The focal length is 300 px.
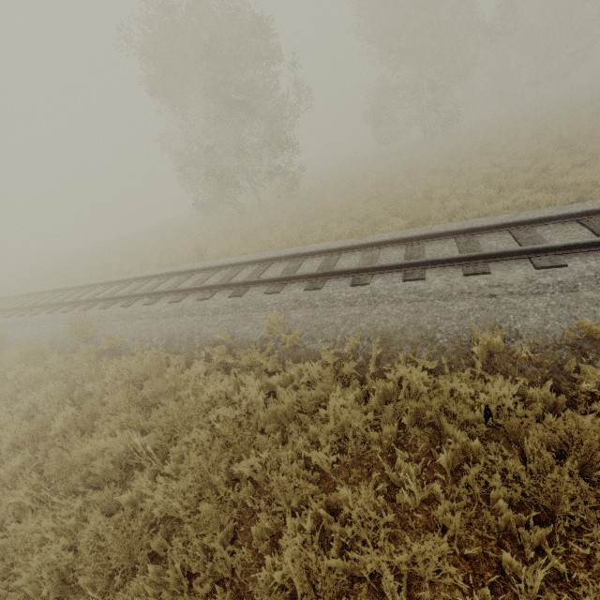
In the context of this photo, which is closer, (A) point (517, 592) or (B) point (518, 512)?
(A) point (517, 592)

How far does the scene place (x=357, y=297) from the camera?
20.0 feet

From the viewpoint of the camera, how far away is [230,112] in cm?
1622

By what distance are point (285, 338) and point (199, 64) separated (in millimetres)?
18349

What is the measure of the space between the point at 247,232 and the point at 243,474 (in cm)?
1344

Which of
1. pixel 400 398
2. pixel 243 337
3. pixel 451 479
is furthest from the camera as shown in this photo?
pixel 243 337

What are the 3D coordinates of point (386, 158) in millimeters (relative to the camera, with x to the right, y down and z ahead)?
(7294, -11868, 25234)

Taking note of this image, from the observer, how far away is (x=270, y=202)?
20938 mm

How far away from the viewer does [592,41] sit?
31984mm

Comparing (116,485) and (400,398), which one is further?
(116,485)

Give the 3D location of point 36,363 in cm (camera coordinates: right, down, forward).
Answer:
(-756, 181, 859)

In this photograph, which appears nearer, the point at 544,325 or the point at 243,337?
the point at 544,325

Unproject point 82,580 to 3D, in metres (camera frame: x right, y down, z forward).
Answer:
(-2.26, 2.92, 3.12)

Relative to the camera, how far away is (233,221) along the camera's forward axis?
19.9 m

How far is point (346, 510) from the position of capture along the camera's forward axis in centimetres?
291

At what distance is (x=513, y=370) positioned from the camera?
13.4 feet

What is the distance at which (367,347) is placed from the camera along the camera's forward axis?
5.04 meters

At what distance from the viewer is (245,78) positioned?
1666 cm

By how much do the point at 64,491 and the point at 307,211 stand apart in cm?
1415

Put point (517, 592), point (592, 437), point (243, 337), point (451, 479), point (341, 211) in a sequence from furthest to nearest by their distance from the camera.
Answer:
point (341, 211) → point (243, 337) → point (451, 479) → point (592, 437) → point (517, 592)

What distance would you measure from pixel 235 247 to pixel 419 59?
81.4 ft
